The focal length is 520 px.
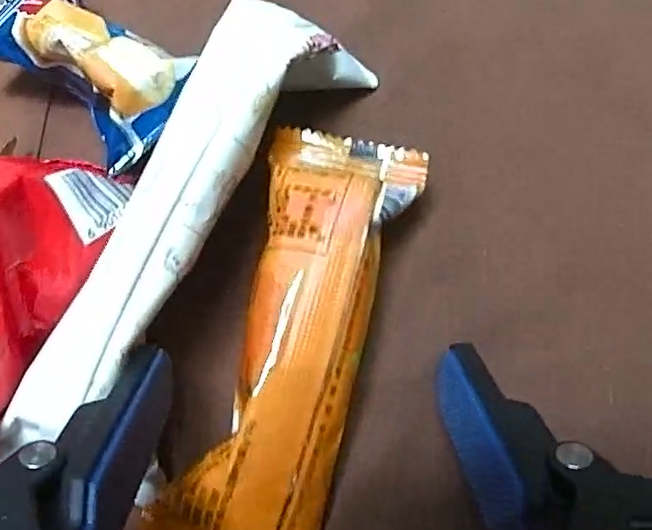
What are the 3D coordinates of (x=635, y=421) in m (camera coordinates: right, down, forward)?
(0.086, 0.045, 0.122)

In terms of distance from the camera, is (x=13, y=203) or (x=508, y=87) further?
(x=508, y=87)

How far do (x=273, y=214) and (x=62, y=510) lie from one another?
8.5 centimetres

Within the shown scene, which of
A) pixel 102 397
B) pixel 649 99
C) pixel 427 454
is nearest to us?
pixel 102 397

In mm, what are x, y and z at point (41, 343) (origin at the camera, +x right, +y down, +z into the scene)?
(-75, 22, 124)

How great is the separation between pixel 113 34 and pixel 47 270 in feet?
0.320

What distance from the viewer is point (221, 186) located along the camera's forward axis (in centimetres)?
12.4

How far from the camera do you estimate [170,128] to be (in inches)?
5.00

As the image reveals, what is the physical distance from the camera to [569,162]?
0.508 ft

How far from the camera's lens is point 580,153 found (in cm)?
15.5

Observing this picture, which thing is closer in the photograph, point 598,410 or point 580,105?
point 598,410

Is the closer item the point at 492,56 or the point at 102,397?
the point at 102,397

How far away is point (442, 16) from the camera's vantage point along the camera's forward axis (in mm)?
188

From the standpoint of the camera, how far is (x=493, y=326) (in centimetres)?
14.2

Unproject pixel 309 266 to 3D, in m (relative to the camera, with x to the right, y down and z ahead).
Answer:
(-0.004, 0.000, 0.121)

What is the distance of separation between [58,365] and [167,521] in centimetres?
4.4

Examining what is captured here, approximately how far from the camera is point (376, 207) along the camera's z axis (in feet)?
0.426

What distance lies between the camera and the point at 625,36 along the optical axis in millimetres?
169

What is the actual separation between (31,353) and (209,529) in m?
0.064

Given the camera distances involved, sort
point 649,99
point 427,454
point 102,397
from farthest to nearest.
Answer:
1. point 649,99
2. point 427,454
3. point 102,397

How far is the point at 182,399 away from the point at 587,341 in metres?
0.119

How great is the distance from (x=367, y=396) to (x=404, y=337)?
2.0cm

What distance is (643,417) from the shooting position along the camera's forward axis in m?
0.122
